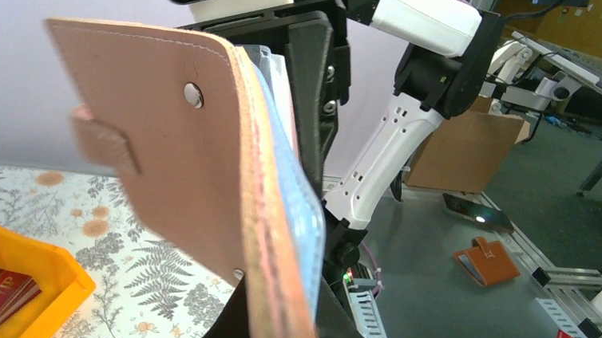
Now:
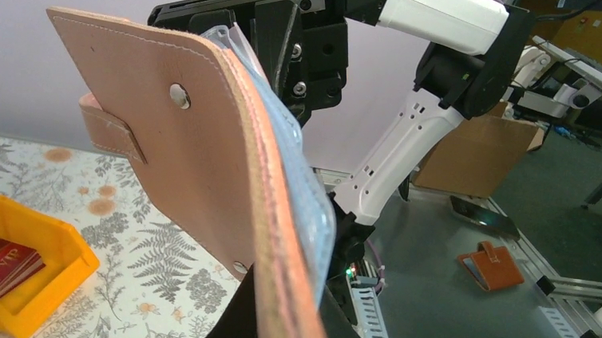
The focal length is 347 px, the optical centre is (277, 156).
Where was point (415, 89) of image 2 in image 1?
[395, 94]
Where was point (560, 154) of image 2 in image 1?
[553, 143]
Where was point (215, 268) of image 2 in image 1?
[211, 282]
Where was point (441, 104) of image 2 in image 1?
[422, 107]
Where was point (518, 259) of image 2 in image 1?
[513, 252]
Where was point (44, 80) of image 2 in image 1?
[32, 105]
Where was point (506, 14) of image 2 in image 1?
[479, 18]
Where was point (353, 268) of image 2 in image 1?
[349, 272]
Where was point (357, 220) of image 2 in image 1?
[350, 226]
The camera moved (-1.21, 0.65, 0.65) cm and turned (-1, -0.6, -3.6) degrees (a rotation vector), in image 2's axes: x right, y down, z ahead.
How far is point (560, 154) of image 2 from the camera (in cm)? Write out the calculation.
Same point in image 1: (553, 143)
Lens distortion: small
With the camera's turn undone = (553, 143) rotated by (1, 0.6, 3.6) degrees = (560, 154)
Shift in x = 560 - 560 = 0 px, too small to triangulate
Depth ≈ 375.1 cm
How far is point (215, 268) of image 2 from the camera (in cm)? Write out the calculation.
Same point in image 1: (211, 282)
Lens distortion: small
With the camera's turn undone = (211, 282) rotated by (1, 0.6, 3.6) degrees = (208, 271)
Shift in x = 208 - 215 = -7 px, too small to triangulate
Depth ≈ 54.4 cm
